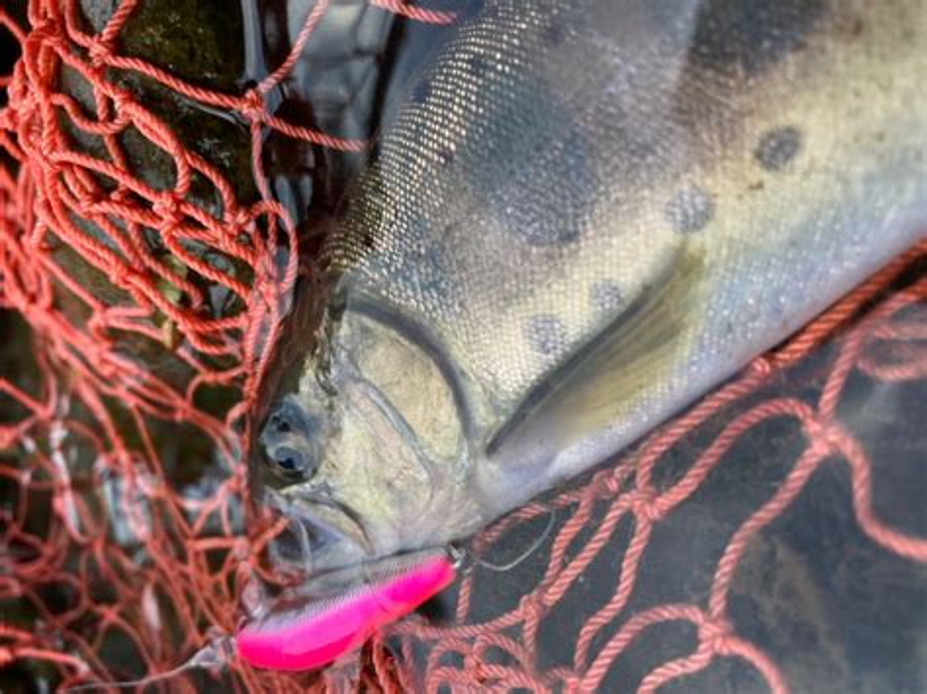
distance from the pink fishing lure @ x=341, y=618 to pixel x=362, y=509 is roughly 3 centimetres
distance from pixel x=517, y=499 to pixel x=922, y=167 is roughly 11 centimetres
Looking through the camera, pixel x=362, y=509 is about 33 centimetres away.
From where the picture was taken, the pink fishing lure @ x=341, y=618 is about 34 centimetres away.
